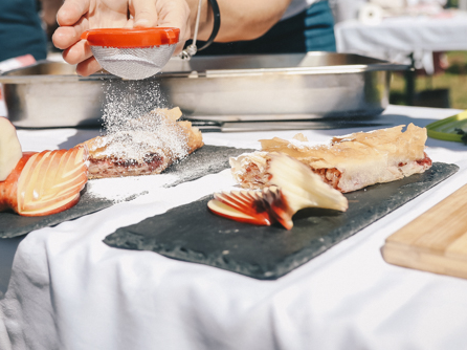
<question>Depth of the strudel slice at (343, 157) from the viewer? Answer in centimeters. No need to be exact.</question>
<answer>66 cm</answer>
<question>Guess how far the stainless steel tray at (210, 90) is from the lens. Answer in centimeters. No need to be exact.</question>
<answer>95 cm</answer>
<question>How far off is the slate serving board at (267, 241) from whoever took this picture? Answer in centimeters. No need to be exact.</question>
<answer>56 cm</answer>
